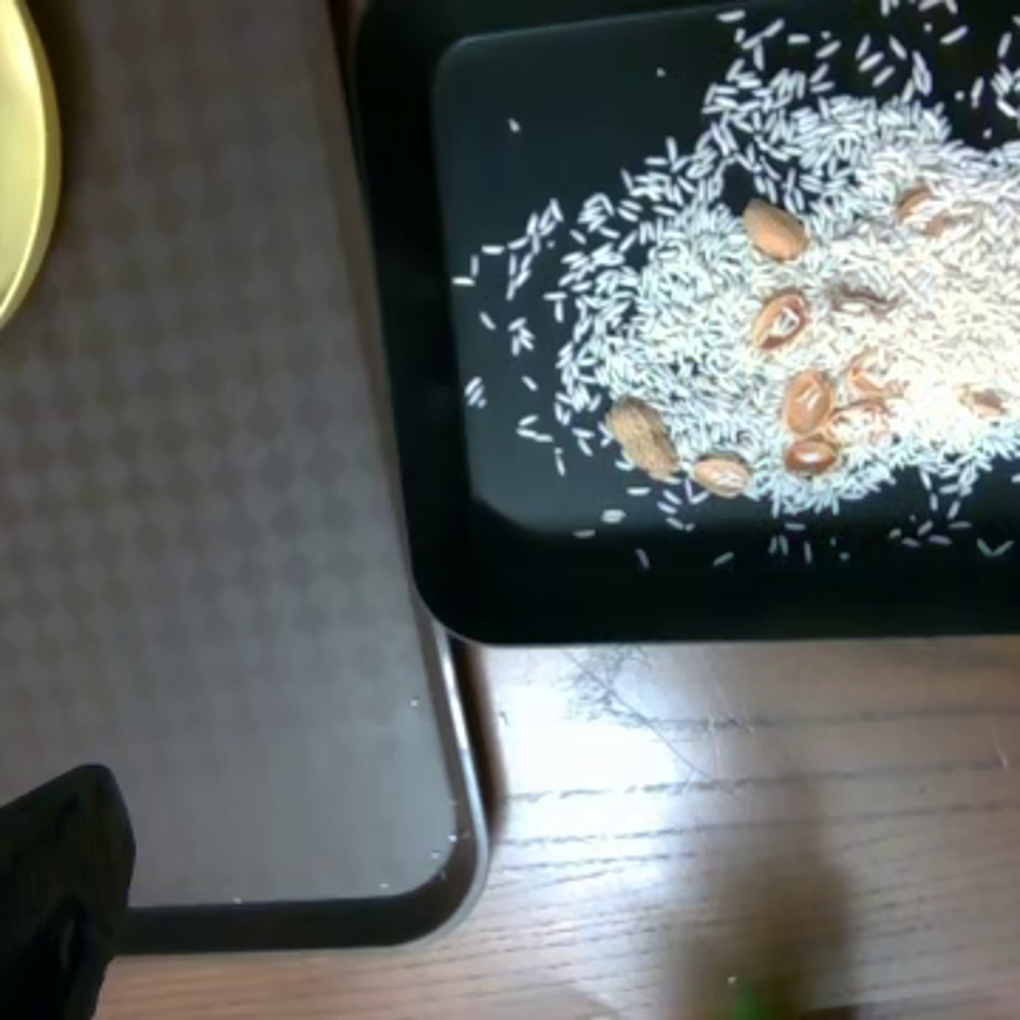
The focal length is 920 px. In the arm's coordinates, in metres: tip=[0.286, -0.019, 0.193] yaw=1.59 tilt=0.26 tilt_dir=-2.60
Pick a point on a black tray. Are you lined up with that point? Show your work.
Black tray: pixel (468, 66)
Going straight down, the gripper lands at: (652, 488)
Gap right in the image ≈ -0.057 m
Gap up in the image ≈ 0.126 m
Image right, in the arm's axes = (cos(yaw), sin(yaw)) = (cos(1.59), sin(1.59)) = (-0.019, 1.000)
Image up, in the arm's axes = (-sin(yaw), cos(yaw)) = (-1.000, -0.019)
Move = gap right × image right + gap up × image up = -0.057 × (-0.019, 1.000) + 0.126 × (-1.000, -0.019) = (-0.125, -0.059) m
New position = tip + move = (0.286, -0.019) + (-0.125, -0.059) = (0.161, -0.078) m
Distance to move = √((-0.125)² + (-0.059)²) = 0.138 m
Lined up (within 0.02 m)? 0.138 ≥ 0.02, so no
